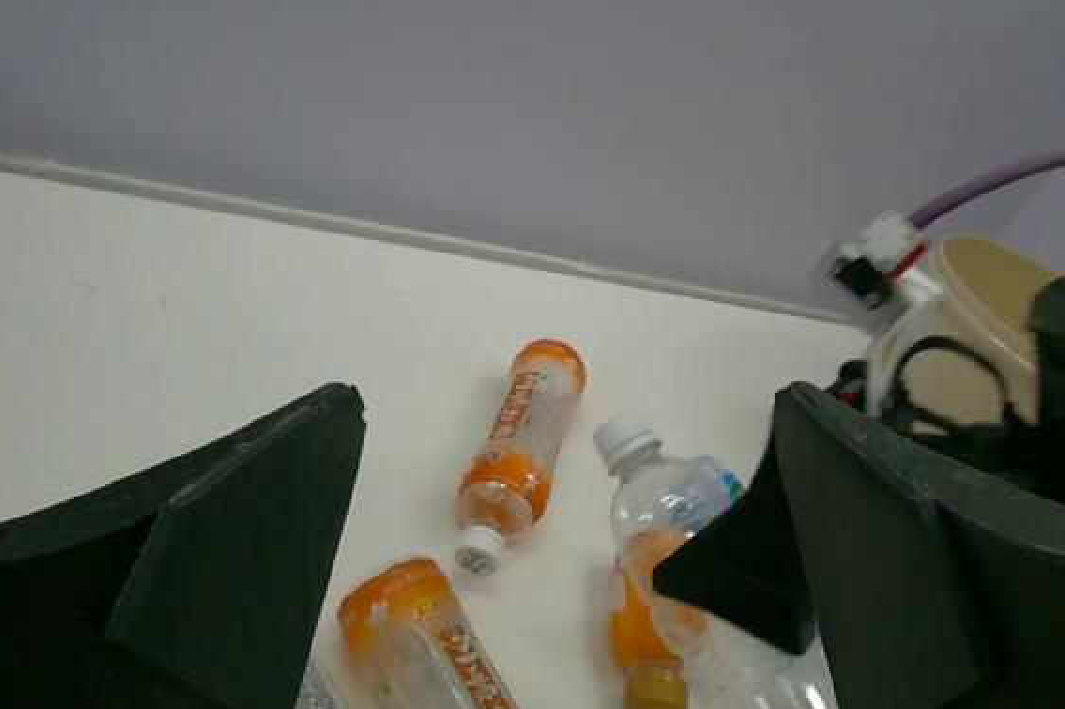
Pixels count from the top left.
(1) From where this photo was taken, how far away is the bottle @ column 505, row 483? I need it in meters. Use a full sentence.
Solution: From where the picture was taken, the bottle @ column 505, row 483 is about 0.506 meters away.
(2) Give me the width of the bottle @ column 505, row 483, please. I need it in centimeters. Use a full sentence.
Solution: For the bottle @ column 505, row 483, the width is 5.5 centimeters.
